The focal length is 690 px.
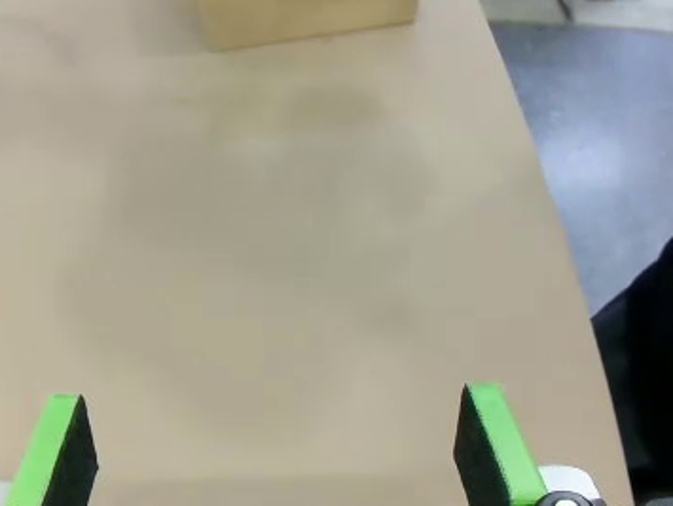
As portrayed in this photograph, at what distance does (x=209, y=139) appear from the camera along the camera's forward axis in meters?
0.648

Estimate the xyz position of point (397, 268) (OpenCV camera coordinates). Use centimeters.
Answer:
(5.2, 1.3, 58.7)

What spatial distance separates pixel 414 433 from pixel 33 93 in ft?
1.658

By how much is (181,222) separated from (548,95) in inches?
66.53

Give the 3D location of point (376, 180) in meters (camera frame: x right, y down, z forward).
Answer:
(0.037, -0.066, 0.636)

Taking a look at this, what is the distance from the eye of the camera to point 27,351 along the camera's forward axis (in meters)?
0.514

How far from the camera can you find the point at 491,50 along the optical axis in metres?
0.752

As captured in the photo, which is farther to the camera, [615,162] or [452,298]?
[615,162]

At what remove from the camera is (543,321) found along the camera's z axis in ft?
1.873

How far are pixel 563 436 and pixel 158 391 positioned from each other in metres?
0.317

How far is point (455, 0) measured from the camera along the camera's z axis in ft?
2.616

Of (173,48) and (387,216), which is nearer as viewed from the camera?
(387,216)

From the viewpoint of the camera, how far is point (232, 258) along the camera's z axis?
22.77 inches

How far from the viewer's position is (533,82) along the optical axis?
2.044 metres

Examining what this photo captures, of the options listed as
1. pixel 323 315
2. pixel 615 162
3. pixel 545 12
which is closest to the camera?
pixel 323 315

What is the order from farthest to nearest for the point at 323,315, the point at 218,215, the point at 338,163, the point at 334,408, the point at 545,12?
the point at 545,12 > the point at 338,163 > the point at 218,215 > the point at 323,315 > the point at 334,408

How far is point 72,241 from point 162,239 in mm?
80

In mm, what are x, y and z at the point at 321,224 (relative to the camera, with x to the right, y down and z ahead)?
(-13, -25, 605)

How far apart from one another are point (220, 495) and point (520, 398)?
0.242 m

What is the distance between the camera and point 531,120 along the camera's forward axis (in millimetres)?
1956

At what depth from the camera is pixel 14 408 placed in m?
0.487

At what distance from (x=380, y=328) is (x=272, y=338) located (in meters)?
0.087
